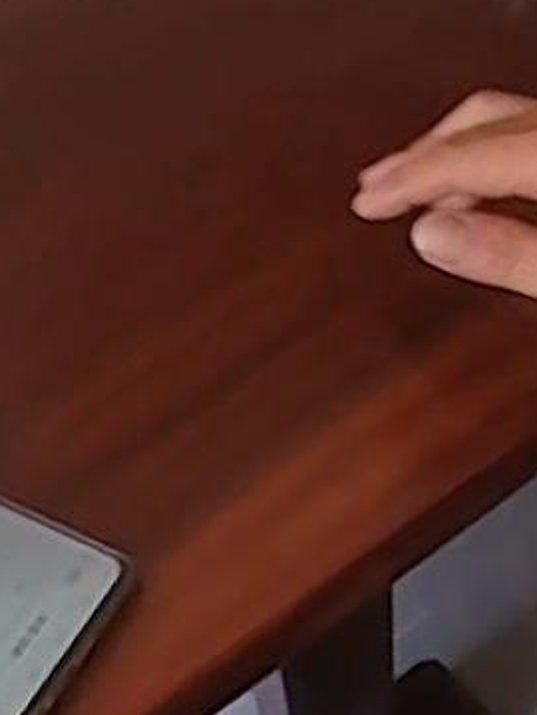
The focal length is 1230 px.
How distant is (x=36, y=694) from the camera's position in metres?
0.409

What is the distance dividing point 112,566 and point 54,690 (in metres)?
0.049

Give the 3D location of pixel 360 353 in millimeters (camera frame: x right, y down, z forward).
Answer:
(40, -1, 527)

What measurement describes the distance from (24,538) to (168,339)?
11.2 cm

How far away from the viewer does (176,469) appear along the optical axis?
19.02 inches

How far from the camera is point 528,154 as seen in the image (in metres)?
0.423

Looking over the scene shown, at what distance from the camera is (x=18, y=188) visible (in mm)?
604

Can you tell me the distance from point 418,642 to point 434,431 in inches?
29.49

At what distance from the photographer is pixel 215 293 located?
21.08 inches

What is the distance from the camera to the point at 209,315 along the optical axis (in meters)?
0.528

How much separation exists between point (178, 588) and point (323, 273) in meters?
0.174

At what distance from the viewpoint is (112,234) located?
57.3 centimetres

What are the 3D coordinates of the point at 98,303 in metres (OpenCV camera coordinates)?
(-0.074, -0.023, 0.543)

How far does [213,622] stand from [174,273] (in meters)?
0.179

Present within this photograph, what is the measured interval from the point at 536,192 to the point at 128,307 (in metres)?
0.193

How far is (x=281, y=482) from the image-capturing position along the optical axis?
17.66 inches

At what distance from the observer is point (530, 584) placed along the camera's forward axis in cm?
117.5

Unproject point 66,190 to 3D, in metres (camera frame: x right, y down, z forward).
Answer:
(-0.098, -0.081, 0.604)
